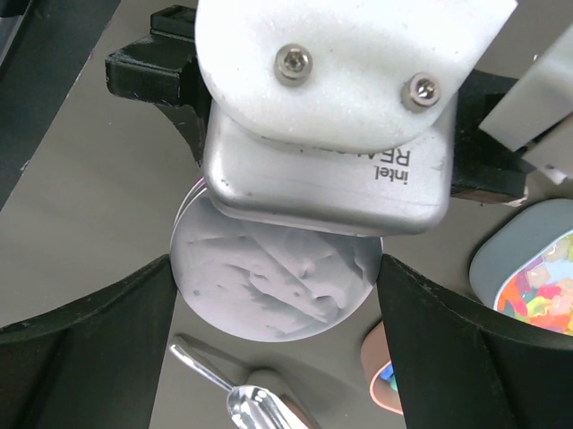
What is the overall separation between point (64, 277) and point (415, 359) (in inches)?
9.93

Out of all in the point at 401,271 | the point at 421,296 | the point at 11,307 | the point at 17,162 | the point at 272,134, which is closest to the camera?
the point at 272,134

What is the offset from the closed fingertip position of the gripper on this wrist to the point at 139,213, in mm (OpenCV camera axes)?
(-95, -23, 86)

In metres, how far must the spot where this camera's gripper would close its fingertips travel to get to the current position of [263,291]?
0.013

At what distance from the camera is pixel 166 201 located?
0.763ft

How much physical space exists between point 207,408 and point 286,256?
0.280 meters

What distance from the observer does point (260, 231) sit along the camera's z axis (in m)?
0.131

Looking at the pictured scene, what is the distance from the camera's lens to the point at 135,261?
25.3 cm

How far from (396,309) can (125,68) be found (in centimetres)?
11.4

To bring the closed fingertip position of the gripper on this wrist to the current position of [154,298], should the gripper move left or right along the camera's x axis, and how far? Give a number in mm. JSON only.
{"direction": "left", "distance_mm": 41}

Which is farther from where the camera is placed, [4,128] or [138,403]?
[4,128]

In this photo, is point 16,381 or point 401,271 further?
point 401,271

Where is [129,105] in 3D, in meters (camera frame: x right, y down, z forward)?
(-0.091, -0.065, 0.202)

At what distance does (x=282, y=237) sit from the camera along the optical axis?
0.437 feet

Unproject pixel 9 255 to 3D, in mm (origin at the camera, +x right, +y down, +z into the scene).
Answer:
(-195, 27, 244)

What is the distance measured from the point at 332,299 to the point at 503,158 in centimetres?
9.8

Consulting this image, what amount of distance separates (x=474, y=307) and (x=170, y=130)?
18.4 cm

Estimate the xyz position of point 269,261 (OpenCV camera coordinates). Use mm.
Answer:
(-6, 17, 136)

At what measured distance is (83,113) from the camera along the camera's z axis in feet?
0.664

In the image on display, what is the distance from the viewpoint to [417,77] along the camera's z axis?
50 millimetres

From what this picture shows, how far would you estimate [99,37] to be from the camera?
0.185 metres

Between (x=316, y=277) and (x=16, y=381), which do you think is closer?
(x=16, y=381)

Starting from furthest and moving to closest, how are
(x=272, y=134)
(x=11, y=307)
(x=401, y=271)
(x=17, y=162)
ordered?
1. (x=11, y=307)
2. (x=17, y=162)
3. (x=401, y=271)
4. (x=272, y=134)

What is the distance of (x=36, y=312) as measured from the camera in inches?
10.62

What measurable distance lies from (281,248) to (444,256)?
0.616 feet

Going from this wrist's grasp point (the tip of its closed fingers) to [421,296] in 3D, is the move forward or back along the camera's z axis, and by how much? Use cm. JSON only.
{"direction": "back", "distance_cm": 4.6}

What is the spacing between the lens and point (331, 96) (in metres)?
0.051
